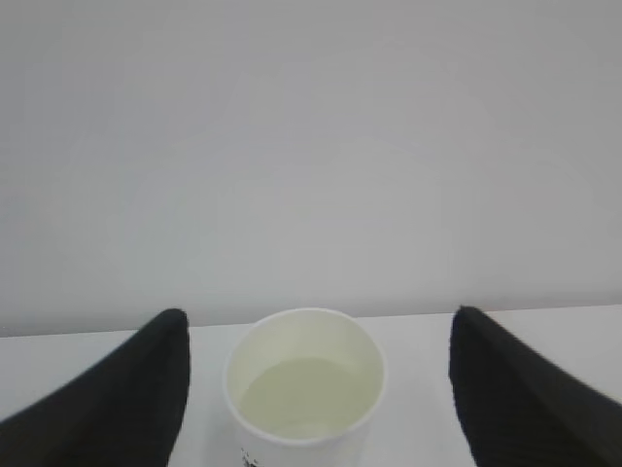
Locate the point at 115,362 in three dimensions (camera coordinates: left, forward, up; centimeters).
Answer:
(3.5, 8.6, -2.6)

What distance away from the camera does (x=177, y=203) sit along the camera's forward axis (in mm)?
384

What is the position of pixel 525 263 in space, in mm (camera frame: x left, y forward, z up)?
(-203, 457, -43)

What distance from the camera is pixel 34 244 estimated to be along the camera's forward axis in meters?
0.391

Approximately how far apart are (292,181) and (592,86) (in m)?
0.238

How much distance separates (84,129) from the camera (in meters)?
0.344

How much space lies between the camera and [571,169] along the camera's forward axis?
1.325 ft

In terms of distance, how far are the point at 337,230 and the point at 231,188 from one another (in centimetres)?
9.9

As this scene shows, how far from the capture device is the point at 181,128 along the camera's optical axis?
1.150 feet

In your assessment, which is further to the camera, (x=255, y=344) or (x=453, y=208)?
(x=453, y=208)

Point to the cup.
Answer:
(304,389)

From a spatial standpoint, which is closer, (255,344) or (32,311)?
(255,344)

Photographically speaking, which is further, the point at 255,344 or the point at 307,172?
the point at 307,172

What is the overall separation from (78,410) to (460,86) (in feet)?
1.115

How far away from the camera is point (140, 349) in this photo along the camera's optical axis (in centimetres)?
9.0

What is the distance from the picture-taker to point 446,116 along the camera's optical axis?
0.365 meters

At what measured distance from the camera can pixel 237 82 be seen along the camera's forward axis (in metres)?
0.336

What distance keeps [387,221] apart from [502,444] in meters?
0.332
